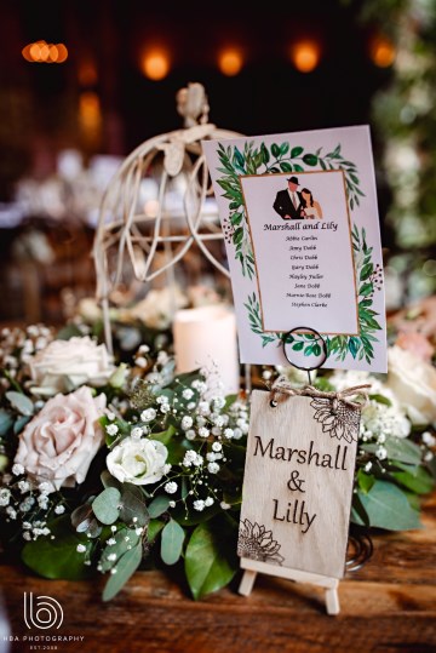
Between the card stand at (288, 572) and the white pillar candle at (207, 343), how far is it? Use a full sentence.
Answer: The segment joining the white pillar candle at (207, 343) and the card stand at (288, 572) has a length of 30.9 centimeters.
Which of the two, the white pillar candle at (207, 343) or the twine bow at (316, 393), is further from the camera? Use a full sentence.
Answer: In terms of distance to the camera, between the white pillar candle at (207, 343) and the twine bow at (316, 393) the larger belongs to the white pillar candle.
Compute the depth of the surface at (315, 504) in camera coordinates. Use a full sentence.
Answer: The surface at (315, 504) has a depth from the camera of 70.5 centimeters.
